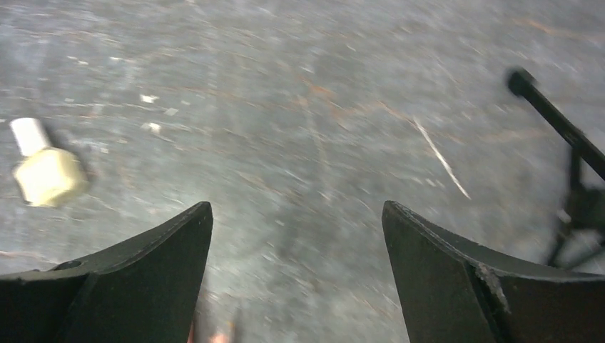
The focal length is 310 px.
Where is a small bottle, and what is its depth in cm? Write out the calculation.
Position in the image: (49, 174)
Opposite edges: (19, 119), (63, 202)
Span in pixels = √((63 − 19)² + (202 − 119)²) = 94 px
Physical span ≈ 6.9 cm
Distance from the camera = focal length × physical span ÷ span in pixels = 310 × 6.9 ÷ 94 = 22.8 cm
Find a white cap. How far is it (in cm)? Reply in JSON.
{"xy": [28, 131], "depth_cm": 22.5}
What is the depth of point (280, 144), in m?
0.23
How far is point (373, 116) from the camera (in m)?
0.24
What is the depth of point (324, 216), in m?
0.23
